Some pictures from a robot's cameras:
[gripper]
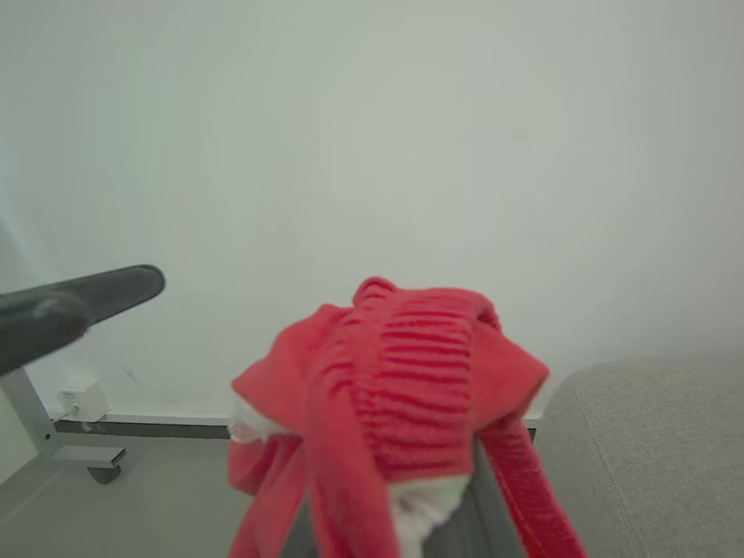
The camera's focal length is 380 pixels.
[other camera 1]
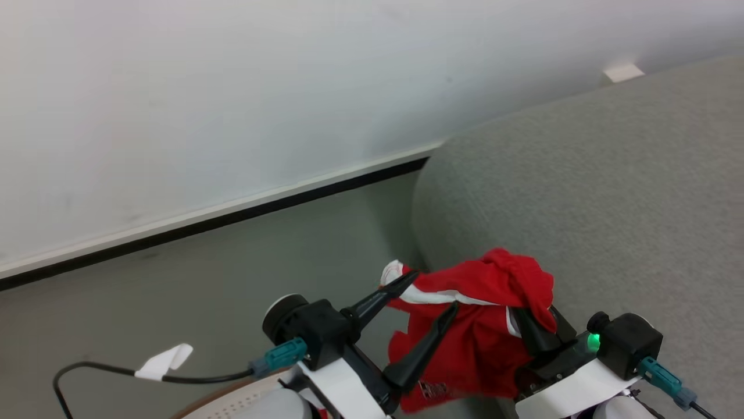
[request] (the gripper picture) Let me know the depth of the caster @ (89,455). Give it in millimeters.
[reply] Depth: 795 millimeters.
